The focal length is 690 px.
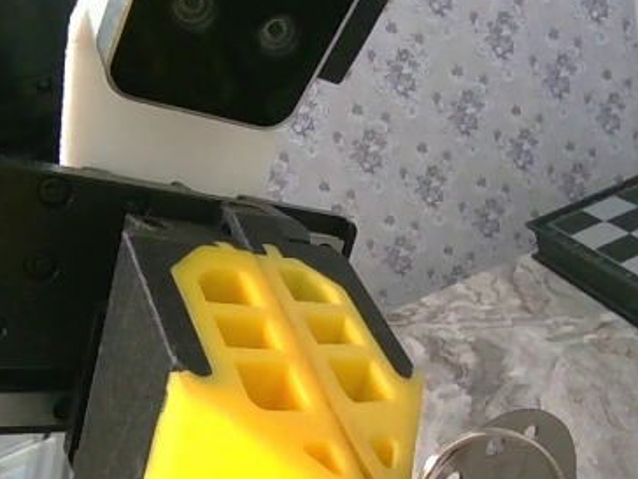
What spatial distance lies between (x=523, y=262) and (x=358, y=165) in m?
0.211

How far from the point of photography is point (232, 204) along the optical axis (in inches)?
6.29

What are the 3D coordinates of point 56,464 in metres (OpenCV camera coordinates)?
(-0.269, 0.231, 0.689)

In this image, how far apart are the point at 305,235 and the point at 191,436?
6.6cm

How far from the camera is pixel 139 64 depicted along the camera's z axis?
14.0 centimetres

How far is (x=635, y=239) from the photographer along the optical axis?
64.9cm

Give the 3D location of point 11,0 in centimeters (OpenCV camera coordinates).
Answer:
(-8.1, -6.2, 18.7)

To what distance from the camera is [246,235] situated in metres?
0.144

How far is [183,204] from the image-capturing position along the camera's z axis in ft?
0.495

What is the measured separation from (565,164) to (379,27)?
0.925ft

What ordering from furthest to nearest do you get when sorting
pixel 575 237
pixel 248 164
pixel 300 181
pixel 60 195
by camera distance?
pixel 300 181
pixel 575 237
pixel 248 164
pixel 60 195

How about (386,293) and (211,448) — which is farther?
(386,293)

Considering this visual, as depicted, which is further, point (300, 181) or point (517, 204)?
point (517, 204)

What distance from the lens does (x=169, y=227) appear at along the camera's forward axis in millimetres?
142

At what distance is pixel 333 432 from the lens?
0.105 metres

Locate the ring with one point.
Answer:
(493, 472)

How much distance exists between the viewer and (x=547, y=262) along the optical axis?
2.400 ft

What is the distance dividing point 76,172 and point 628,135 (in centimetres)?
81.0
